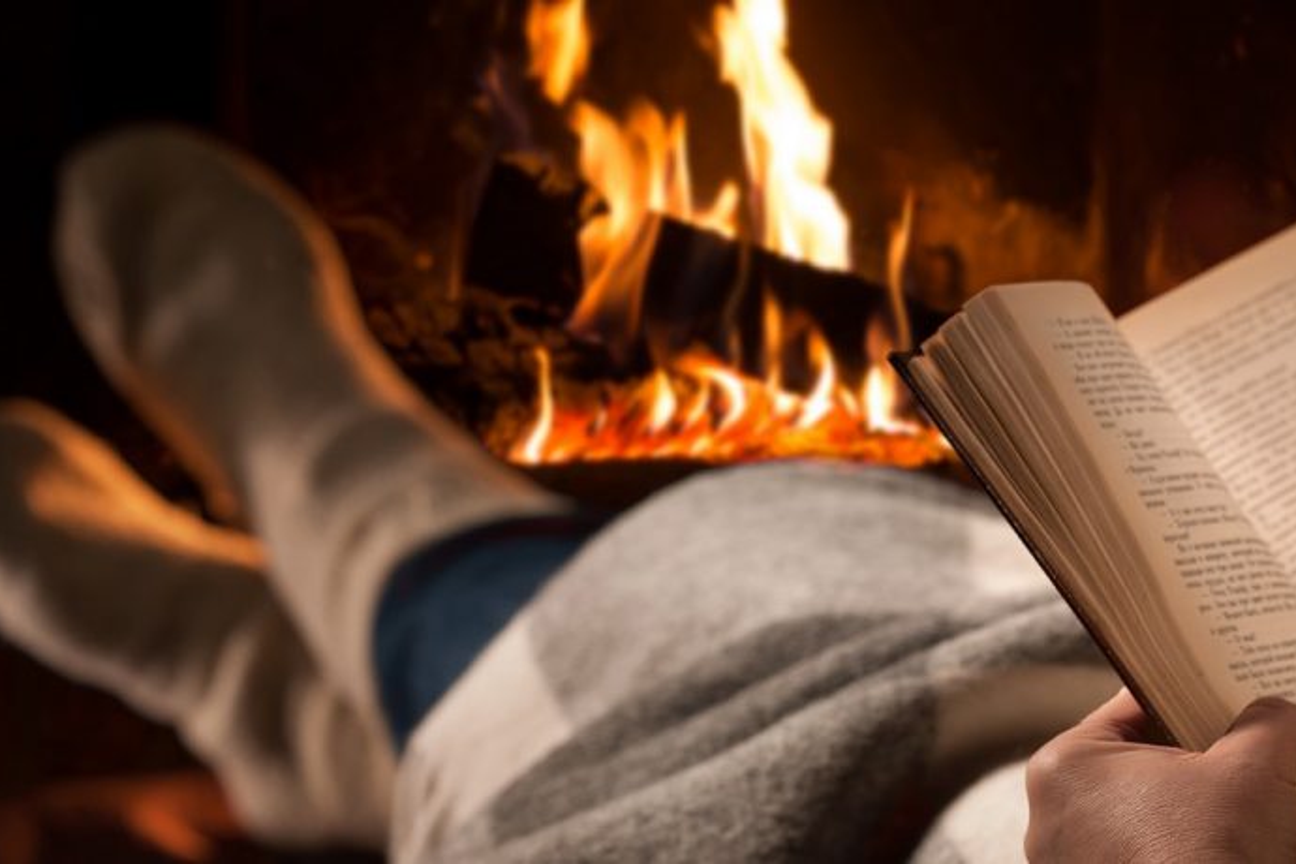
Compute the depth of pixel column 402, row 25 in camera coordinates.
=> 1.30 m.
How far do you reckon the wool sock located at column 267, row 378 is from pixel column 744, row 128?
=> 0.24 m.
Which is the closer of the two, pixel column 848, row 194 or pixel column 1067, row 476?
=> Pixel column 1067, row 476.
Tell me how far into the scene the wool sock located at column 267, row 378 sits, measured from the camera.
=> 1.31 m.
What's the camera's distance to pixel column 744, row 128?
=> 1.33 m.
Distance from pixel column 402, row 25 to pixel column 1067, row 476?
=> 0.64 m.
